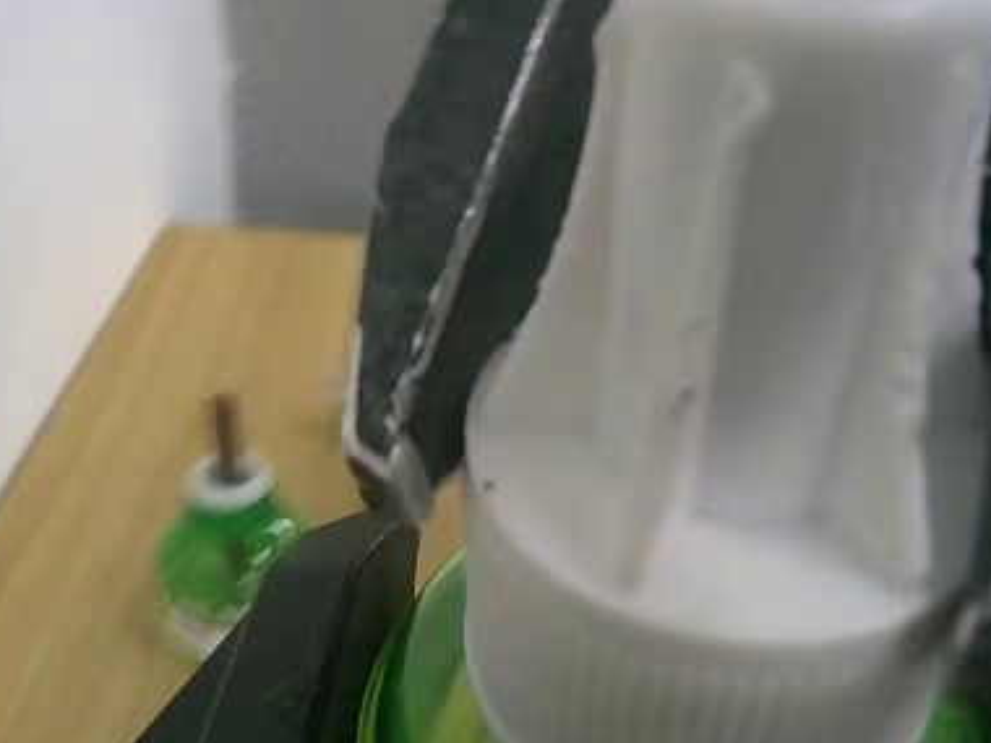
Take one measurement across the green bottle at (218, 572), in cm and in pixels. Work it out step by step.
Actual span ~ 6.0 cm
Edge pixels: (186, 658), (260, 460)
Span in pixels = sqrt((260 - 186)**2 + (658 - 460)**2) = 211 px
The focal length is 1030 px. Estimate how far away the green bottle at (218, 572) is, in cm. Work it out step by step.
Distance from the camera = focal length * actual span / span in pixels = 1030 * 6.0 / 211 = 29.3 cm
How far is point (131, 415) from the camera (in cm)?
38.3
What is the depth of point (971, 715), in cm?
6.9
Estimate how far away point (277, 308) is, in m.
0.467
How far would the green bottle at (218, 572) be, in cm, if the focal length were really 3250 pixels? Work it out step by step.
Distance from the camera = focal length * actual span / span in pixels = 3250 * 6.0 / 211 = 92.4 cm
